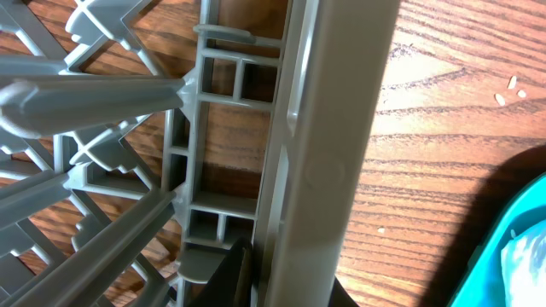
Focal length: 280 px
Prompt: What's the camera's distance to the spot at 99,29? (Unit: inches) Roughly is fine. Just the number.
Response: 5

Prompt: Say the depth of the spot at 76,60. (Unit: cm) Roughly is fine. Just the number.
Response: 13

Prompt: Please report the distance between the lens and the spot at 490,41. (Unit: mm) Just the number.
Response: 128

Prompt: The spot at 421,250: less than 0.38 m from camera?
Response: yes

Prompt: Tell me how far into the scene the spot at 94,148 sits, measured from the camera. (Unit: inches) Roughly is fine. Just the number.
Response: 5

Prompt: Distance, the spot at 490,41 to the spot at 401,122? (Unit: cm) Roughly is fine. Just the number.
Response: 5

